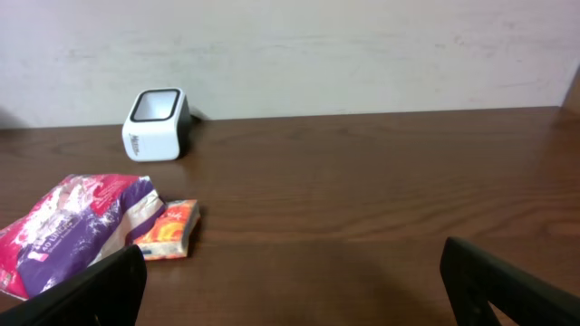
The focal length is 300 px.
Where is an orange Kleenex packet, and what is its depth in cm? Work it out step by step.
Position in the image: (164, 244)
Endpoints: (158, 218), (187, 245)
Size in the image = sqrt((187 - 158)^2 + (245 - 218)^2) = 40 px
True size: about 4.2 cm
Depth = focal length * true size / size in the image = 300 * 4.2 / 40 = 31.5 cm
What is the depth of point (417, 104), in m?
0.597
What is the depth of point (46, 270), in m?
0.245
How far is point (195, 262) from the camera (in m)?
0.303
